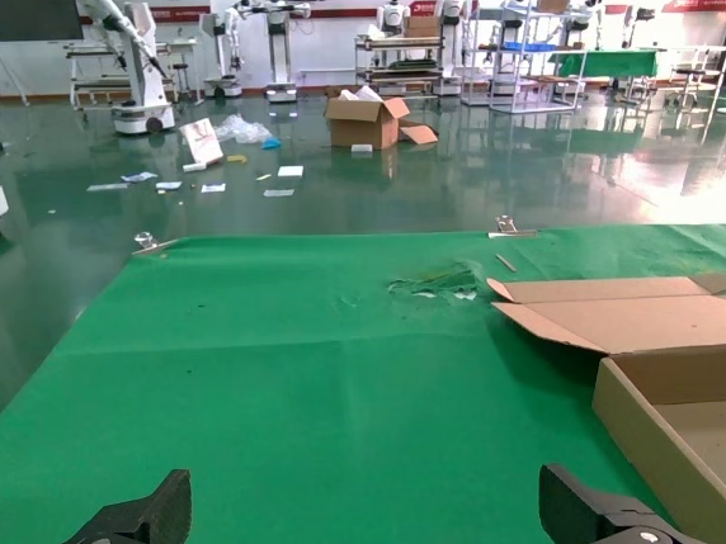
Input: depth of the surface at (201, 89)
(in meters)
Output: 5.438
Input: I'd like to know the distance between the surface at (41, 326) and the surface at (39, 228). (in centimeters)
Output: 110.1
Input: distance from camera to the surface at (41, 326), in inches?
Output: 73.9
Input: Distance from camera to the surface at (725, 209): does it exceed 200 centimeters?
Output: Yes.
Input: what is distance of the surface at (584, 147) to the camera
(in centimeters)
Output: 403.5
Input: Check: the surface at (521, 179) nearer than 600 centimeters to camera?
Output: Yes.
